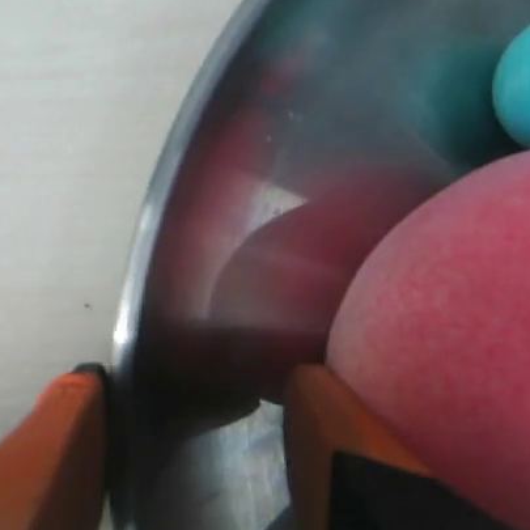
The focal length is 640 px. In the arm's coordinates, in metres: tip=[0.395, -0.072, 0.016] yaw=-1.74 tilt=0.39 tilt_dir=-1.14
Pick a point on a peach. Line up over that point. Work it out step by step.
Peach: at (487, 347)
Going straight down, the gripper lands at: (183, 384)
Error right in the image ≈ 0.036 m
Error up in the image ≈ 0.018 m
Image right, in the arm's axes = (cos(yaw), sin(yaw)) = (cos(-1.74), sin(-1.74)) = (-0.168, -0.986)
Image up, in the arm's axes = (-sin(yaw), cos(yaw)) = (0.986, -0.168)
Move = error right * image right + error up * image up = 0.036 * (-0.168, -0.986) + 0.018 * (0.986, -0.168) = (0.012, -0.039) m
Goal = tip + move = (0.395, -0.072) + (0.012, -0.039) = (0.407, -0.111) m
Distance to move = sqrt(0.012^2 + (-0.039)^2) = 0.041 m
Lined up already (within 0.02 m)? 0.041 >= 0.02, so no
